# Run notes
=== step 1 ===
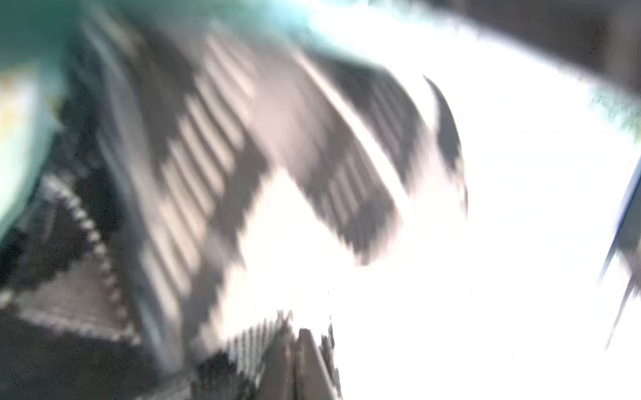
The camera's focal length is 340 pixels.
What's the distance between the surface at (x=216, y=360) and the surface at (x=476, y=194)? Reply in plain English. approx 4.6 inches
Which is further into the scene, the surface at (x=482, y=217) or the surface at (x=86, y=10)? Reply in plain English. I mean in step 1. It's the surface at (x=482, y=217).
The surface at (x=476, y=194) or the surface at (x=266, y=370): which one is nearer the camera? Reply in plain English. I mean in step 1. That's the surface at (x=266, y=370).
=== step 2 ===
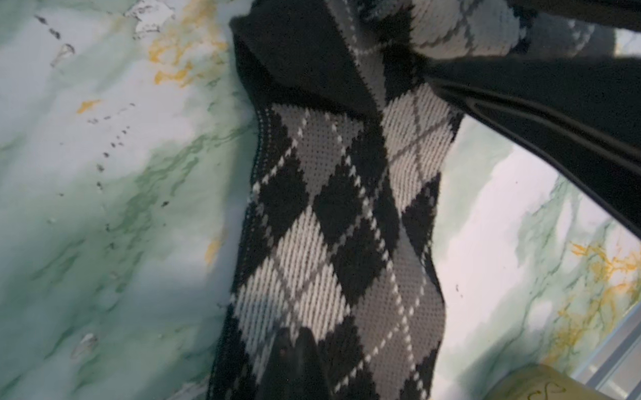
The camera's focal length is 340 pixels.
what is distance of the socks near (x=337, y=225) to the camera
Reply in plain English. The camera is 4.2 inches from the socks near (x=337, y=225).
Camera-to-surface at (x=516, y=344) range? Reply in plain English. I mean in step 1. Roughly 6.7 inches from the viewpoint.
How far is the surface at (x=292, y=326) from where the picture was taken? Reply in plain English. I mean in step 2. Depth: 3.8 inches.
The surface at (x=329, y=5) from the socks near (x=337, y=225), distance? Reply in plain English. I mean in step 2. Best guess: 2.4 inches.
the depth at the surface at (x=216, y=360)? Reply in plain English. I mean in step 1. It's 3.7 inches away.
